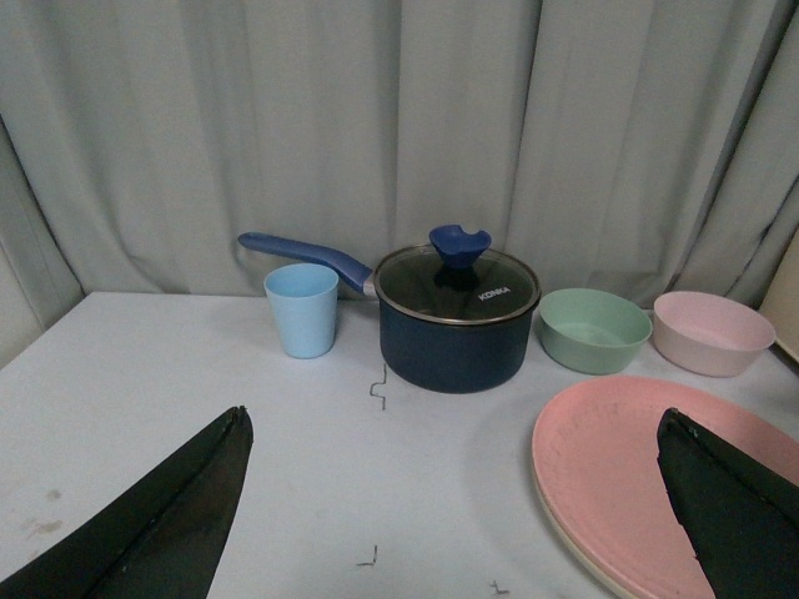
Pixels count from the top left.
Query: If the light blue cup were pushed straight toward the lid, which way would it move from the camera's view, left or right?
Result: right
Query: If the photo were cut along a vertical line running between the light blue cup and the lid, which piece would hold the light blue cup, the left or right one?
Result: left
